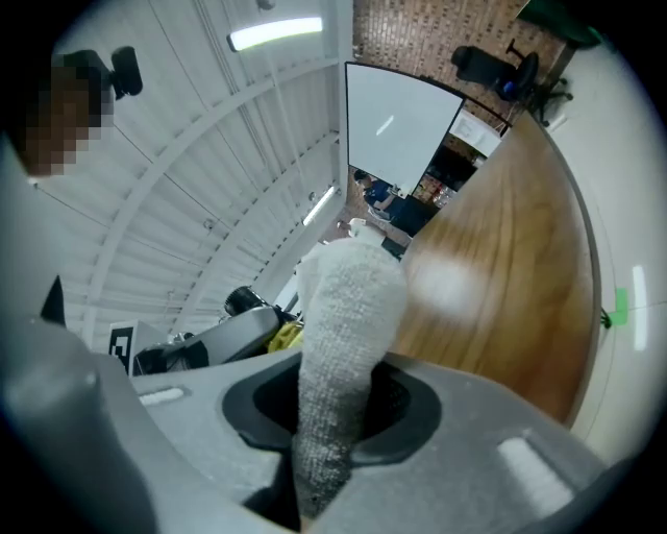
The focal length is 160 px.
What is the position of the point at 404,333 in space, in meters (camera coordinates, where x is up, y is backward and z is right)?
(-0.114, -0.254, 0.120)

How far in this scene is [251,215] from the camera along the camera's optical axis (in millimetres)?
2318

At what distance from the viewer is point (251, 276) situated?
11.214 feet

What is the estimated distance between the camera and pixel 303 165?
8.721 ft

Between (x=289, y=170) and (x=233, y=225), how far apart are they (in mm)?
1379

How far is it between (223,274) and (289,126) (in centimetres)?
271.4

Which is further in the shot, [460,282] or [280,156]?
[280,156]

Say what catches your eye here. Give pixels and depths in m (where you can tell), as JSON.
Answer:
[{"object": "cloth", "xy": [344, 334], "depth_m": 0.080}, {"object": "bottle", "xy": [286, 336]}]

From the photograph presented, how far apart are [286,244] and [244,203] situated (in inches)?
70.08

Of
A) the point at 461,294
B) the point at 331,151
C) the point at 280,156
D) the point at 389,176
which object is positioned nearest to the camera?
the point at 461,294

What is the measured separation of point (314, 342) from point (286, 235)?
13.172ft

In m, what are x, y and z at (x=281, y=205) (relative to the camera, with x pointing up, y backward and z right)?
(1.291, -3.033, -1.127)

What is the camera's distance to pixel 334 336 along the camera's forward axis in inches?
3.17

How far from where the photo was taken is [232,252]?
8.307 feet

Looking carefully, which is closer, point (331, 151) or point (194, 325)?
point (194, 325)

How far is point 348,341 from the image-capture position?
0.080 meters

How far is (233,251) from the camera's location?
100.00 inches

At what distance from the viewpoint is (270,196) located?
240.4cm
